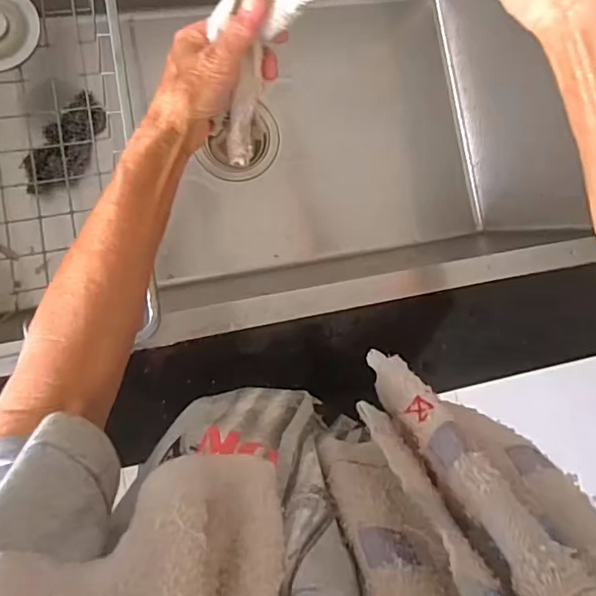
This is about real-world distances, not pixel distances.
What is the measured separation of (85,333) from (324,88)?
2.529ft

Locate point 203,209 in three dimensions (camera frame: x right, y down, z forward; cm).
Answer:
(-16.6, -16.4, 89.4)

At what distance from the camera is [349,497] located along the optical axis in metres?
0.285

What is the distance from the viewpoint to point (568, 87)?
0.984ft

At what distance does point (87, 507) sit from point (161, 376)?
0.304m

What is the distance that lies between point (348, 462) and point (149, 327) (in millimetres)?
184

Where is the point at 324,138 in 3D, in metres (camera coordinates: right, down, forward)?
(0.053, -0.320, 0.978)

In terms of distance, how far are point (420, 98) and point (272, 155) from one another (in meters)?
0.356

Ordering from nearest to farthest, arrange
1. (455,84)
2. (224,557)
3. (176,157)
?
(224,557) → (176,157) → (455,84)

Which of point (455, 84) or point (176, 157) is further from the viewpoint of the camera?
point (455, 84)

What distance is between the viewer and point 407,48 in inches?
31.93

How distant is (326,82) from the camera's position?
929 mm

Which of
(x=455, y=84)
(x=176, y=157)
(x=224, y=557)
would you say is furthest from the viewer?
(x=455, y=84)

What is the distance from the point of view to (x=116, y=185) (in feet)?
1.052

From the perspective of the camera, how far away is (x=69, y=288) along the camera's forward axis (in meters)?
0.318

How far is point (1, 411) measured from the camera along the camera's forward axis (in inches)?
12.13

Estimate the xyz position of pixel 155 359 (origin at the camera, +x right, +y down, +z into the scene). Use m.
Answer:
(-0.149, 0.056, 0.558)

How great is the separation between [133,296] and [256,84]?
16.9cm

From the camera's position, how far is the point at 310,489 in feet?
0.912

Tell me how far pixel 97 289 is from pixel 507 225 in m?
0.522

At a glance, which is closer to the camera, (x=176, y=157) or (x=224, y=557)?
(x=224, y=557)

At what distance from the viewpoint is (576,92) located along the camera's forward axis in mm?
297
